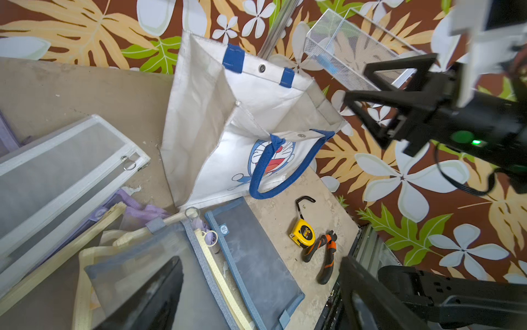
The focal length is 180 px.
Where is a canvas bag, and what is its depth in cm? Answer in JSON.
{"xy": [251, 120], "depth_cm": 22.6}
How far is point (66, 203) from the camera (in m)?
0.238
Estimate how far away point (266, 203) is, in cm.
46.7
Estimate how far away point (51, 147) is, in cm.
24.8
